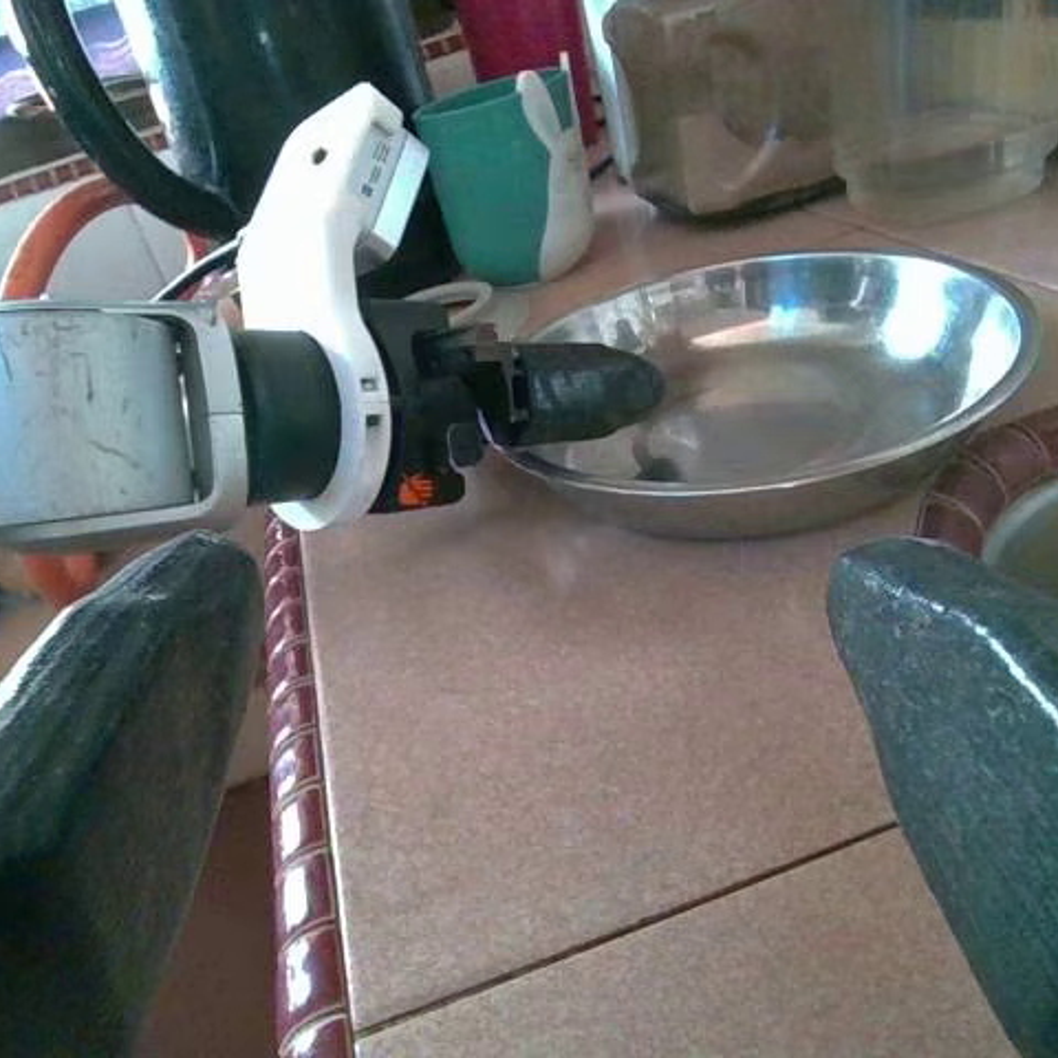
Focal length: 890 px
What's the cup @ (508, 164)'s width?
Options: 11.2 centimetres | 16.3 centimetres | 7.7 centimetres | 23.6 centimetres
7.7 centimetres
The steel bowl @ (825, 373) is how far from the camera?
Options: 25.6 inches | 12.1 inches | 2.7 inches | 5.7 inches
12.1 inches
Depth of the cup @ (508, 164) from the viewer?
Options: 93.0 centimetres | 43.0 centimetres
43.0 centimetres
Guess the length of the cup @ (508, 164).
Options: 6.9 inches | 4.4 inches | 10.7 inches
4.4 inches
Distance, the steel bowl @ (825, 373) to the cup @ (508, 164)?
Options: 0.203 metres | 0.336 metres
0.203 metres
